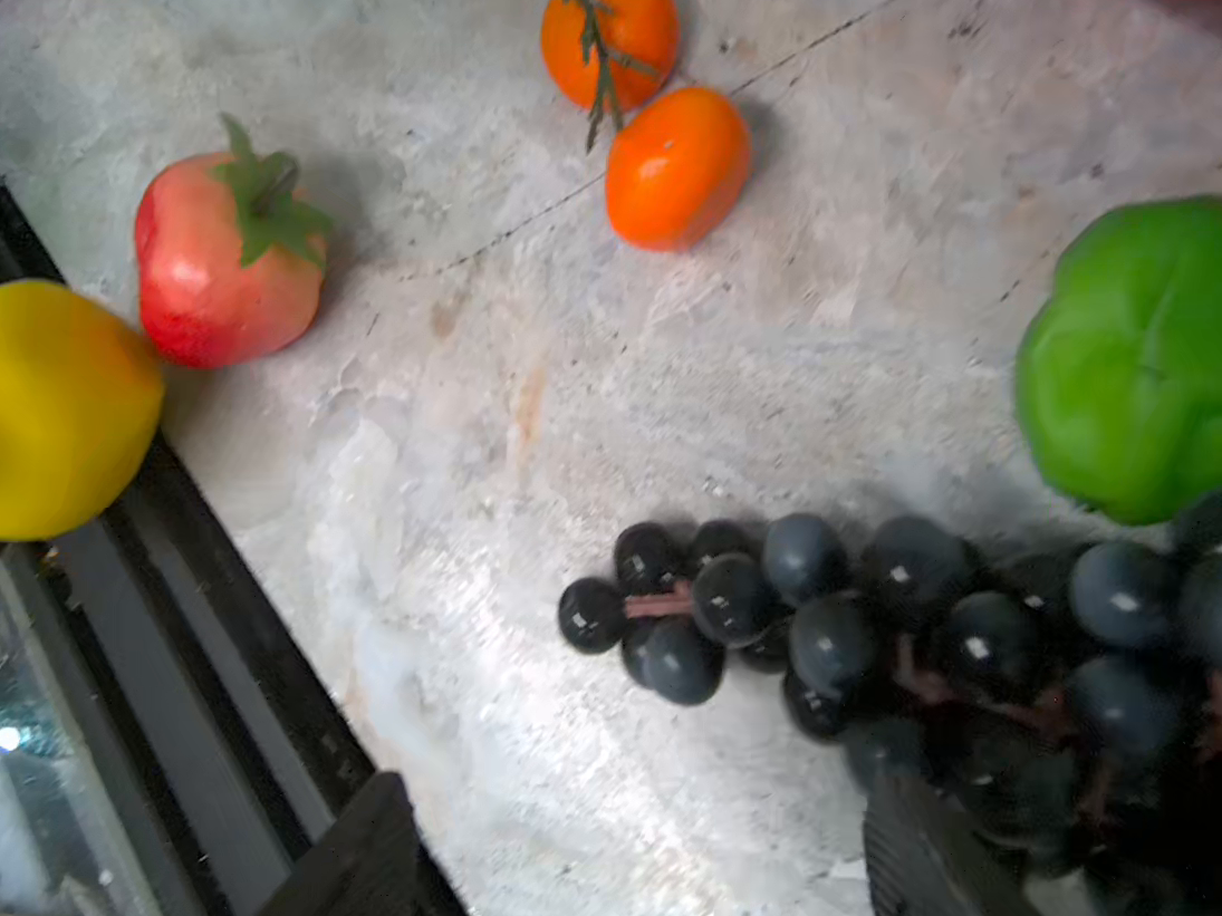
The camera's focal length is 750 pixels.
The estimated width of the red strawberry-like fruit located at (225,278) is 5.9 centimetres.
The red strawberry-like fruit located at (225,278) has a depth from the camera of 21.6 centimetres.
